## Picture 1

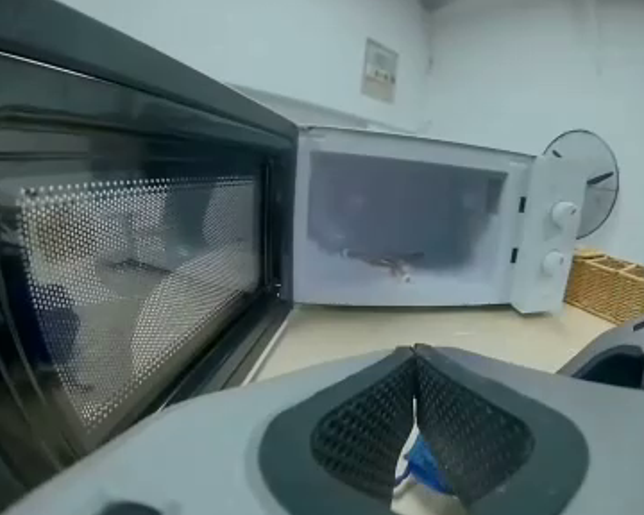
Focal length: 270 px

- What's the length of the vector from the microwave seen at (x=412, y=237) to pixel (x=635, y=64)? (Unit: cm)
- 250.8 centimetres
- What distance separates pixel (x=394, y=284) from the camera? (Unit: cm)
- 39.3 centimetres
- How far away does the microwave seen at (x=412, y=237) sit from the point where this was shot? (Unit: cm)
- 53.6 centimetres
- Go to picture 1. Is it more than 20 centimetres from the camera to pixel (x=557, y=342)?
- yes
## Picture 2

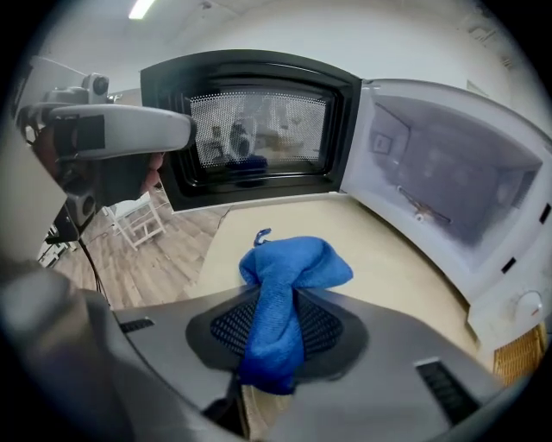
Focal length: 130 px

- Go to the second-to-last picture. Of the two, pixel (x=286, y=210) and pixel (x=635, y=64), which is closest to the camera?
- pixel (x=286, y=210)
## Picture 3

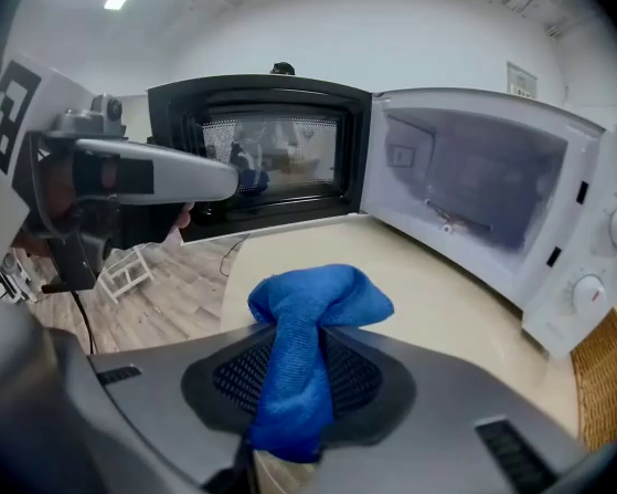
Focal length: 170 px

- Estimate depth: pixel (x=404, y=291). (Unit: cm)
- 18.9 centimetres
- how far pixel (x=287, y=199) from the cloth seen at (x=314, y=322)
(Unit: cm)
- 22.6 centimetres
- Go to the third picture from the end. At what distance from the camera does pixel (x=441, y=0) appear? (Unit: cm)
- 194.7 centimetres
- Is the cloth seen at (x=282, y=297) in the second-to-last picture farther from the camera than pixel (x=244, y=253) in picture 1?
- no
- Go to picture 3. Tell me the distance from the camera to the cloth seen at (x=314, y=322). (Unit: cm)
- 9.9 centimetres
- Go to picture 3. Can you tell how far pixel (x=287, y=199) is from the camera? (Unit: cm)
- 28.0 centimetres
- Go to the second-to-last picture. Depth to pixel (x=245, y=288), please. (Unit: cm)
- 9.5 centimetres
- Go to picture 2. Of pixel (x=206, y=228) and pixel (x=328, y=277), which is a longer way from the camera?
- pixel (x=206, y=228)
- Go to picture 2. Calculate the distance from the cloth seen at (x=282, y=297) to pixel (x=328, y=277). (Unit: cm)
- 4.2 centimetres
